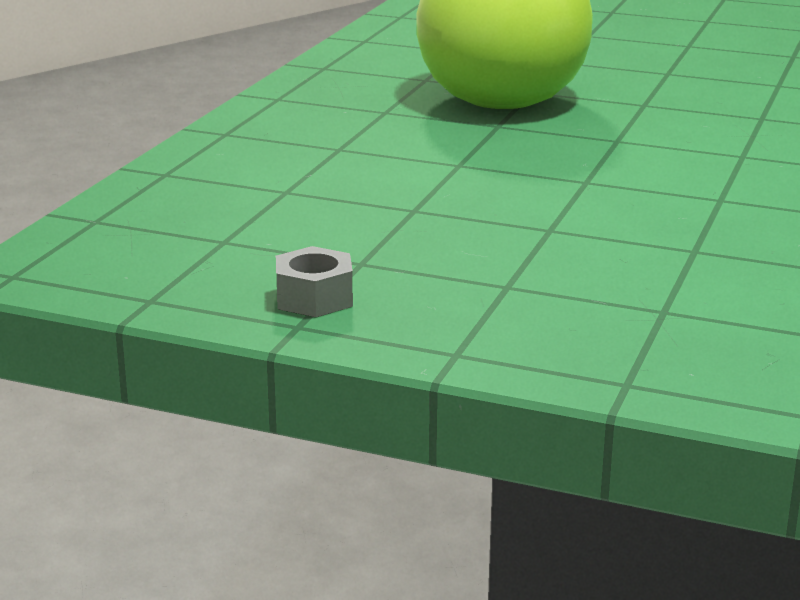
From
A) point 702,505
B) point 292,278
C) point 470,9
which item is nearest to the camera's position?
point 702,505

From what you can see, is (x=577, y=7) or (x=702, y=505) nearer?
(x=702, y=505)

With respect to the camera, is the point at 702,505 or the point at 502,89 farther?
the point at 502,89

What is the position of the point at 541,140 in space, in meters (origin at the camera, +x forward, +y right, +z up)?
(0.665, 0.063, 0.071)

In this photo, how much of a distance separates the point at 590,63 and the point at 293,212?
251 millimetres

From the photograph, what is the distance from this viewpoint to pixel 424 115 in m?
0.70

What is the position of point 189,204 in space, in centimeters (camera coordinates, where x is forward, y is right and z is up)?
(59.4, -8.4, 3.8)

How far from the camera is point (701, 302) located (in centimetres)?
51.3

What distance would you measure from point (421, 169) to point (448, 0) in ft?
0.29

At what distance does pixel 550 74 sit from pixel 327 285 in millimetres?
220

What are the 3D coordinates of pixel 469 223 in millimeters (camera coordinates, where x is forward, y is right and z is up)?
(577, 27, 30)

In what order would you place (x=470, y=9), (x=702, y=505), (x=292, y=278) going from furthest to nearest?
(x=470, y=9)
(x=292, y=278)
(x=702, y=505)

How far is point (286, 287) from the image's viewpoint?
0.50 metres

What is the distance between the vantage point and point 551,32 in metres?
0.66

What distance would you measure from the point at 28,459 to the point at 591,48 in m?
1.15

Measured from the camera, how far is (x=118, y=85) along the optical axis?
3099 millimetres

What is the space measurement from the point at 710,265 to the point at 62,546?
1191 mm

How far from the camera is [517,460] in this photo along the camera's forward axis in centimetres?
45.8

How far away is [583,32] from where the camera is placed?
0.68 meters

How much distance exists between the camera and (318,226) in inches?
22.58

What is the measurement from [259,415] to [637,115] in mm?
290

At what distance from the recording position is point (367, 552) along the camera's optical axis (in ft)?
5.22
